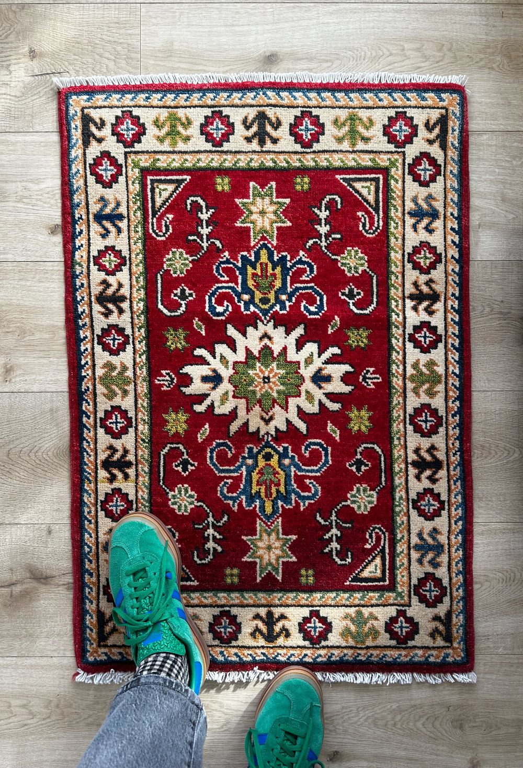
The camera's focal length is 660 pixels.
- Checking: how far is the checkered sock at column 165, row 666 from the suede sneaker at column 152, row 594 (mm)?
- 103 mm
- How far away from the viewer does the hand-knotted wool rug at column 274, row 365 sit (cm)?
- 100.0 cm
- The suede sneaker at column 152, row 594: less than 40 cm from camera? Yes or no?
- No
